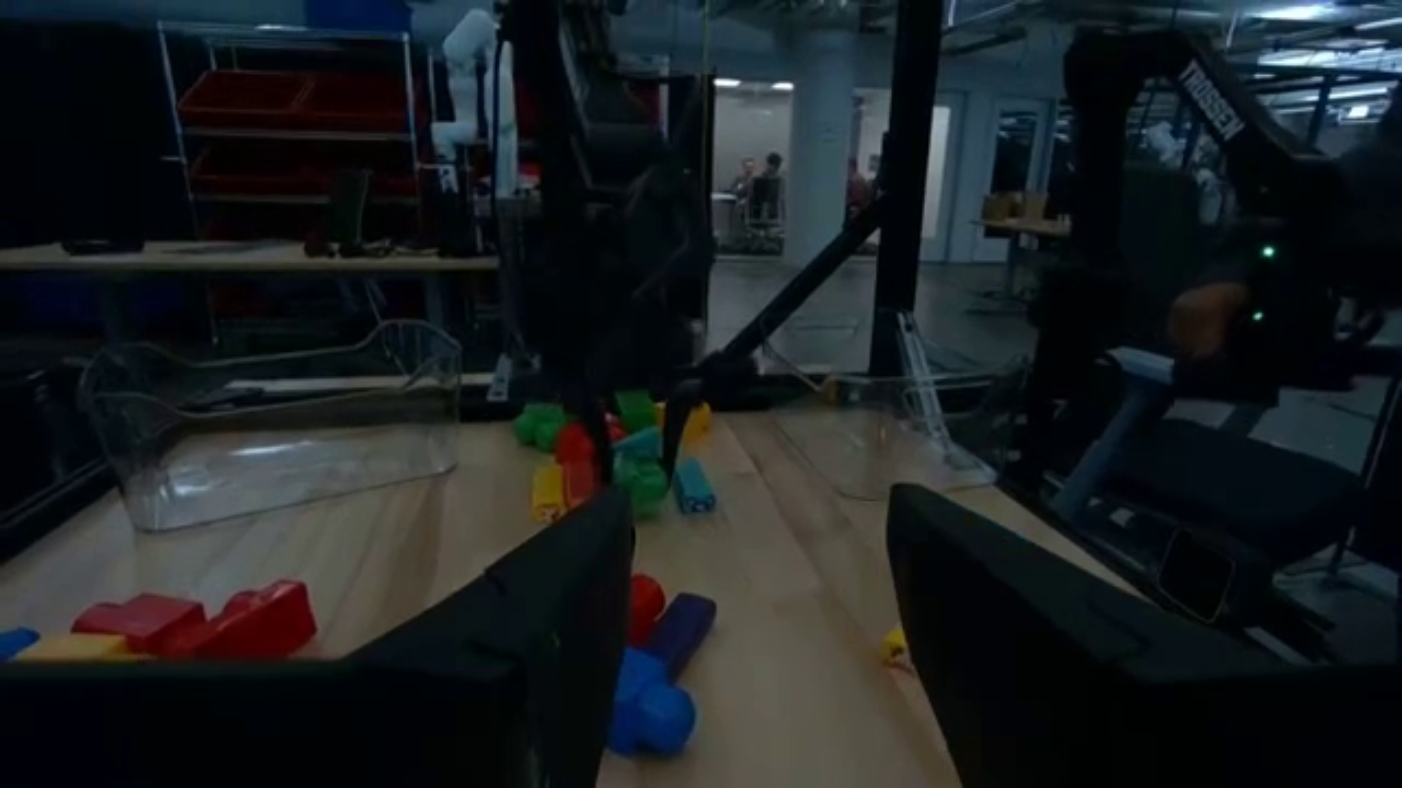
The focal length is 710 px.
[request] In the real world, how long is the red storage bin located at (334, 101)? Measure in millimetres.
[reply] 538 mm
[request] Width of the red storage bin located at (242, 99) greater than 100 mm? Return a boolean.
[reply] true
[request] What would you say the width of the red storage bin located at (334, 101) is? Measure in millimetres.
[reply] 288 mm
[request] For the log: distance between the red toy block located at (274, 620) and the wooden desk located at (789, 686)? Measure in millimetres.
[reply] 272 mm
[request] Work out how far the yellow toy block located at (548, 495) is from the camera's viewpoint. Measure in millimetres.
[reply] 541 mm
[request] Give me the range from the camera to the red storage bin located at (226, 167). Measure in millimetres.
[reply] 3733 mm
